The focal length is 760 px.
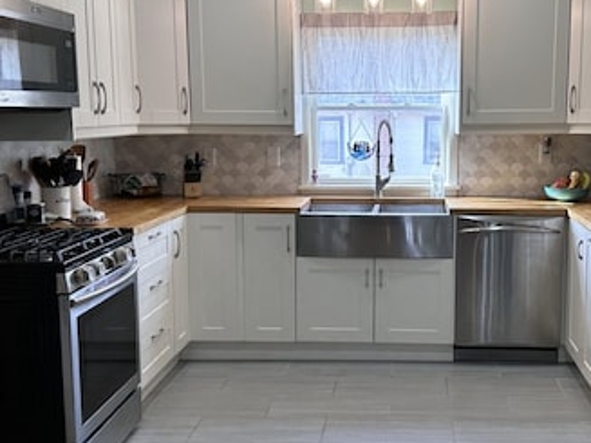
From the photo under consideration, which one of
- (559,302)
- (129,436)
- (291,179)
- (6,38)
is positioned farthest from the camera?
(291,179)

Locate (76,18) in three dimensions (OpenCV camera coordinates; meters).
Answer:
(-1.00, -0.93, 3.61)

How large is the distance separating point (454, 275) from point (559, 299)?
59cm

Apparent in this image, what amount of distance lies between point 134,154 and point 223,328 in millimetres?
1312

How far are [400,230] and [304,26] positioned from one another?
145cm

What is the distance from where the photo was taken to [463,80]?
422cm

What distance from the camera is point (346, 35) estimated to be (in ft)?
15.2

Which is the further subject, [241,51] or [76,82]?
[241,51]

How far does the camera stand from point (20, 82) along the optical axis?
9.81 ft

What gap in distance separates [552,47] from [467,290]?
144 centimetres

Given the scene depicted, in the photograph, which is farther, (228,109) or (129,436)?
(228,109)

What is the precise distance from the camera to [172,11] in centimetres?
440

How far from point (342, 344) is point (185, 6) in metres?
2.13

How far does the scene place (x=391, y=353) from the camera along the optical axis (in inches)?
170

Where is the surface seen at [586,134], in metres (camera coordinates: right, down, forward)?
(1.74, -0.52, 4.38)

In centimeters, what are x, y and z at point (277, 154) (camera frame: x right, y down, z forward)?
(-11, -42, 484)

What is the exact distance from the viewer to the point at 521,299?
409 centimetres

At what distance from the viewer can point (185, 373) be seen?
14.1 feet

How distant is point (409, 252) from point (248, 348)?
3.59ft

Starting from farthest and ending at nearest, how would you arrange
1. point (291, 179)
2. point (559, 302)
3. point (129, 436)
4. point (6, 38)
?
point (291, 179) > point (559, 302) > point (129, 436) > point (6, 38)

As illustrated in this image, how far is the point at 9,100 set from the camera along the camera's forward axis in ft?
9.53

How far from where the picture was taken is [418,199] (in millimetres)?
4663

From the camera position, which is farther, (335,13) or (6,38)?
(335,13)
